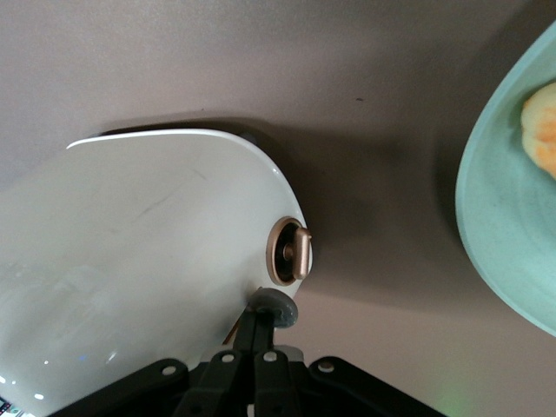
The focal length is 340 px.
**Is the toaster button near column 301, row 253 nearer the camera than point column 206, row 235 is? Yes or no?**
No

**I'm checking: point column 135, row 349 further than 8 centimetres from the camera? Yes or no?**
Yes

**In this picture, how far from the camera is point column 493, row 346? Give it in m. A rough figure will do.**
0.23 metres

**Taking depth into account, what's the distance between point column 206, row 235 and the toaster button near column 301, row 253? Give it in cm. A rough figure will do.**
6 centimetres

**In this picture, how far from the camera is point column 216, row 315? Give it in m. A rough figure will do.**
0.15 metres

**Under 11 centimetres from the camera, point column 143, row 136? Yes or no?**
No

